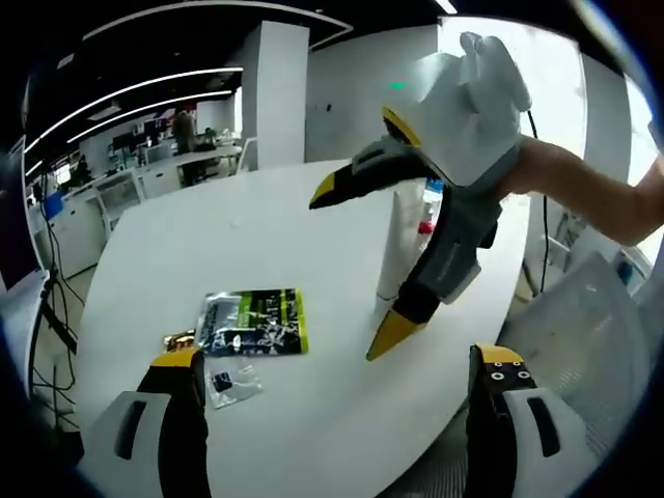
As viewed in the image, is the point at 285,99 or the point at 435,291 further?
the point at 285,99

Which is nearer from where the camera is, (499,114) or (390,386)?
(499,114)

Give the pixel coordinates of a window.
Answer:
(560,73)

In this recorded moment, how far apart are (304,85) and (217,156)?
1562 mm

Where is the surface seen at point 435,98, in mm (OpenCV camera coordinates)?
(41, -63, 69)

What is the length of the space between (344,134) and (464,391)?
3.339m

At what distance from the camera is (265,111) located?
228.2cm

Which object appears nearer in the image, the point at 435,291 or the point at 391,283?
the point at 435,291

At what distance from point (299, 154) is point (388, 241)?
3052 millimetres

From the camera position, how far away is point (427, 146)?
85mm

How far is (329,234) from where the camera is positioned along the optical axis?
0.499 m

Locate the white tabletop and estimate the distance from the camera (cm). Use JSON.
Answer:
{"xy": [311, 239], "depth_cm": 48.2}

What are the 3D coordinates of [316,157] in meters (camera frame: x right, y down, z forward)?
(-0.332, -1.554, 3.497)

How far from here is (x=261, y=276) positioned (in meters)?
0.368

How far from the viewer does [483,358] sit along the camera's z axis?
79 millimetres

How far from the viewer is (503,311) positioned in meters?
0.299

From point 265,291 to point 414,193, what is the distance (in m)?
0.261

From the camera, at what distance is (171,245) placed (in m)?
0.433

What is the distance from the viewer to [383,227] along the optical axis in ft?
1.783
